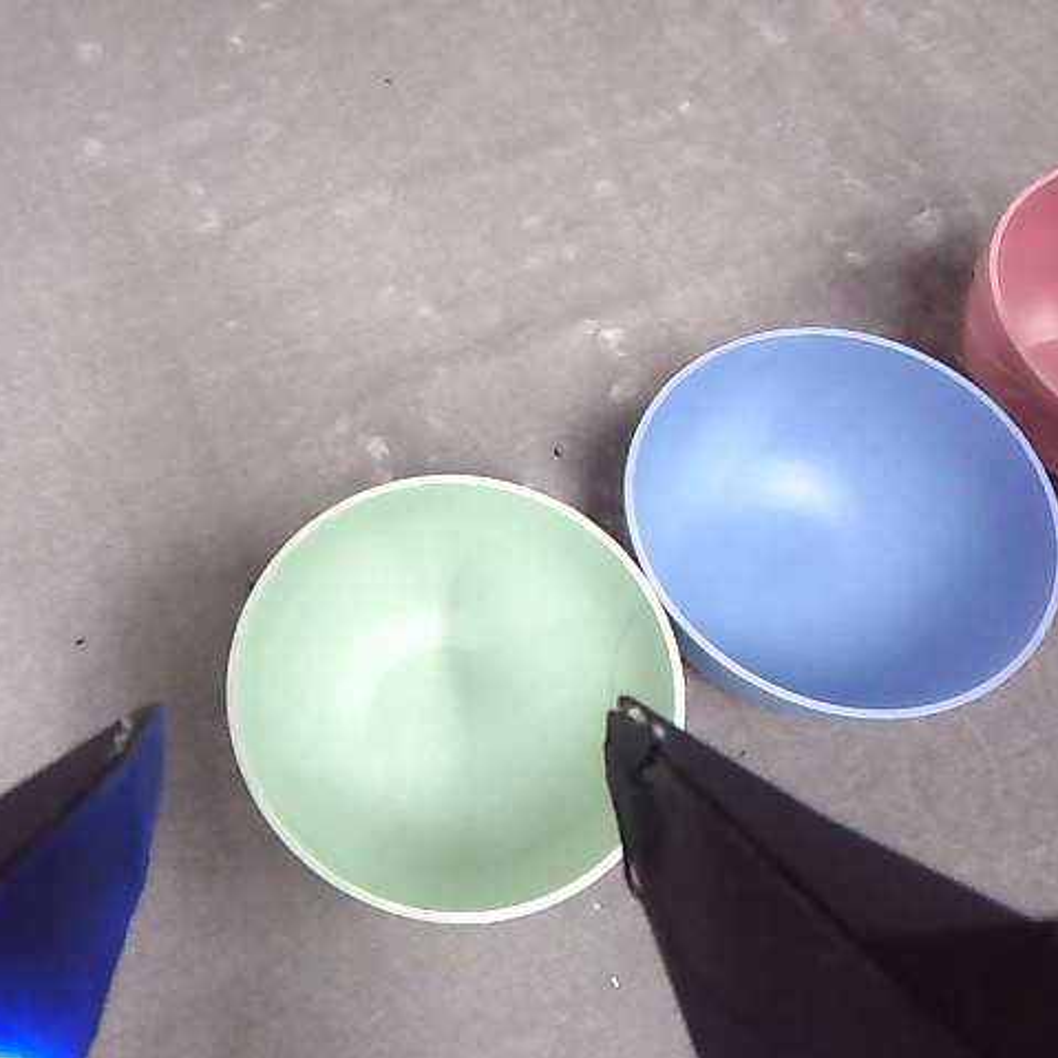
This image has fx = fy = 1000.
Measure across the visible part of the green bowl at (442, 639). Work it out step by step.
Actual size ≈ 15.0 cm
Edges: (358, 895), (539, 495)
Size in the image = √((539 − 358)² + (895 − 495)²) = 439 px
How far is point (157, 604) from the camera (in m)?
0.43
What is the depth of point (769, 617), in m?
0.41
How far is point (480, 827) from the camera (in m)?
0.36
